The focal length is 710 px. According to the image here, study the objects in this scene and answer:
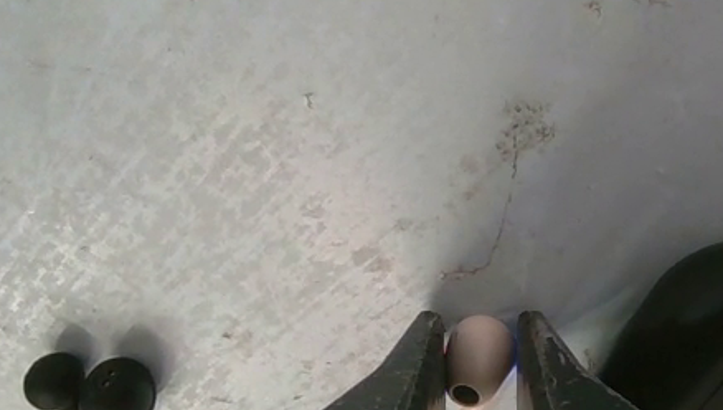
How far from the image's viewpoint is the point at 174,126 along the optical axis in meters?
0.138

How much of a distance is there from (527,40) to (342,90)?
1.31 inches

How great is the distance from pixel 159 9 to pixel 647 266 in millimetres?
100

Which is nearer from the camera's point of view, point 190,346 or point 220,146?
point 220,146

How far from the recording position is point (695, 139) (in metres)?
0.120

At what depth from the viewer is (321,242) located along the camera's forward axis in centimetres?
14.4

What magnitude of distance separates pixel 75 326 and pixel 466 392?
0.285ft

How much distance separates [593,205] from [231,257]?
0.073 metres

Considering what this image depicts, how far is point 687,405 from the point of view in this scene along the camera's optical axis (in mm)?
120

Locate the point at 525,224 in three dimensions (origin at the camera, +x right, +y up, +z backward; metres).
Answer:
(0.032, -0.004, -0.134)

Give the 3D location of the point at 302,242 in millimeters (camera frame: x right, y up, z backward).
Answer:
(-11, -7, -145)

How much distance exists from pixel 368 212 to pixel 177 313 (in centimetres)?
5.0

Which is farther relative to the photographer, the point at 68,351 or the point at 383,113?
the point at 68,351

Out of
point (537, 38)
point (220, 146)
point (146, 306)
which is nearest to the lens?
point (537, 38)

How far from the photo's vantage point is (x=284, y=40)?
0.126 metres

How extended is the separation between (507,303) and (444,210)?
0.082 ft

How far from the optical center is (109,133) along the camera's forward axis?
141 mm

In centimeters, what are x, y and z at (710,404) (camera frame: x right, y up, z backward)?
(6.3, -3.6, -11.9)

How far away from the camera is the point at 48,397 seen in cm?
16.4

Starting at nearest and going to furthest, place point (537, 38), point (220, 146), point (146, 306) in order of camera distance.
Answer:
point (537, 38), point (220, 146), point (146, 306)

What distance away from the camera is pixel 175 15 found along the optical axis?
0.127m

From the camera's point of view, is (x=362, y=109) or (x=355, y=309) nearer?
(x=362, y=109)

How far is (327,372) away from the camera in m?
0.161
